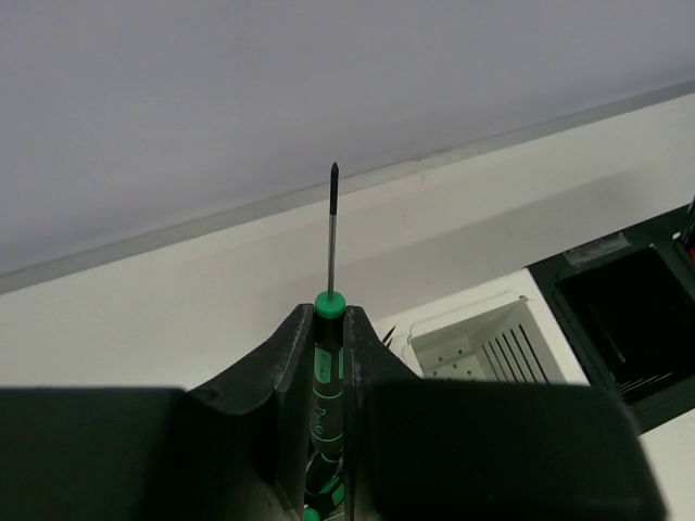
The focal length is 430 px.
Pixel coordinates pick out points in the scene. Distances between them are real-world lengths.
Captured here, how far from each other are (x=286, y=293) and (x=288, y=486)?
293 millimetres

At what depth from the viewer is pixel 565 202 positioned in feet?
1.402

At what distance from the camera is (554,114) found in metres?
0.468

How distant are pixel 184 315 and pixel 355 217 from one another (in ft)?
0.586

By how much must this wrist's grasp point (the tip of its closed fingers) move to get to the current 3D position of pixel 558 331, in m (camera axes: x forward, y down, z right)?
(0.090, 0.020, 0.128)

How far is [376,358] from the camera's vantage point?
96mm

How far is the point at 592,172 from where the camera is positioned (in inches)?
17.47

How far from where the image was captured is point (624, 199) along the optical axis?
43.3 cm

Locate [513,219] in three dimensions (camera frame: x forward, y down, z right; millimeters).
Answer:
(416, -47, 167)

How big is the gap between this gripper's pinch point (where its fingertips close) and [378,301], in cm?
23.0

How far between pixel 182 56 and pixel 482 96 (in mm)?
271

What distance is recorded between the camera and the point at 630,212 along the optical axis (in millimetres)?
427

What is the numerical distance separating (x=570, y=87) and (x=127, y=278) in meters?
0.471

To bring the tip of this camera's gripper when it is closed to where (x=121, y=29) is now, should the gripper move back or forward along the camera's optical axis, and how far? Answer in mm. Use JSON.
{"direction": "forward", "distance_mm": 76}

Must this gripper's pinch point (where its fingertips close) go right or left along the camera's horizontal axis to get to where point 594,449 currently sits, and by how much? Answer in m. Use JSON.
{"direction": "right", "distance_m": 0.024}

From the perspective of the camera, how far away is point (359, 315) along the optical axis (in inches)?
5.31

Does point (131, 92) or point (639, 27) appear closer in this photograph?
point (131, 92)

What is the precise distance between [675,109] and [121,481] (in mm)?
637

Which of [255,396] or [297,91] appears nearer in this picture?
[255,396]

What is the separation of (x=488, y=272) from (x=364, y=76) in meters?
0.204

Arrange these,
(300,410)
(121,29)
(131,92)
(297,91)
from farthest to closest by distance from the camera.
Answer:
(297,91), (131,92), (121,29), (300,410)

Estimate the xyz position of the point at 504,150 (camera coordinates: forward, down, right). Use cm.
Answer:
(44.9, -12.4, 17.1)

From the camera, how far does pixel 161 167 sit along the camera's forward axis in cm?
33.2

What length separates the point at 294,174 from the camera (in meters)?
0.403

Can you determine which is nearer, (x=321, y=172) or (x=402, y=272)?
(x=402, y=272)

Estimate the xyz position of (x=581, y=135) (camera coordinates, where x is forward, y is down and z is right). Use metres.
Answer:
(0.464, -0.146, 0.263)

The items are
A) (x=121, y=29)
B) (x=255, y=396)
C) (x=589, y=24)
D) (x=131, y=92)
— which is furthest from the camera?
(x=589, y=24)
